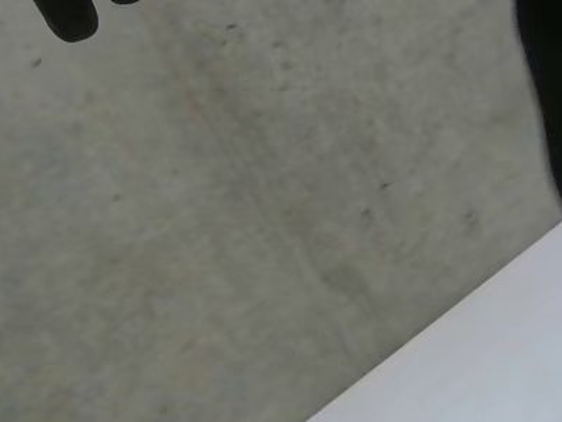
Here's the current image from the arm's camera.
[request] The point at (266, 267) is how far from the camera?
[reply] 64.0 centimetres
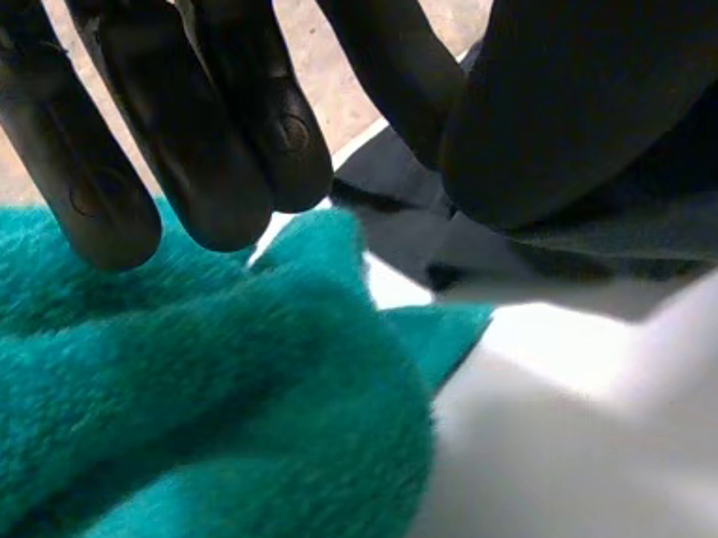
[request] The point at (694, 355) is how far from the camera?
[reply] 17.4 centimetres
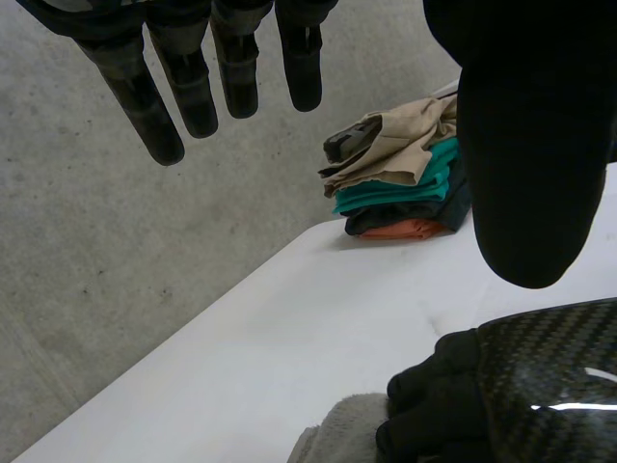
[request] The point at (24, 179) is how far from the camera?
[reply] 57.6 centimetres
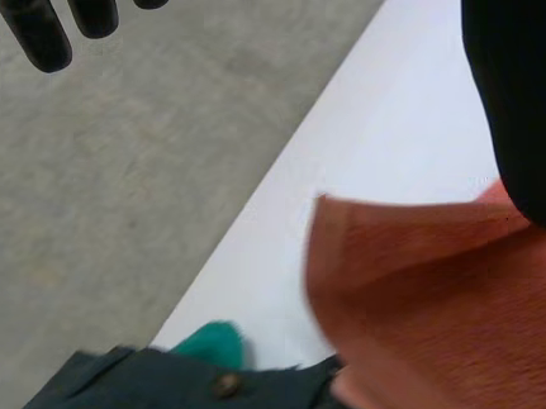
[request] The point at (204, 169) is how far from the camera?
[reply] 60.6 centimetres
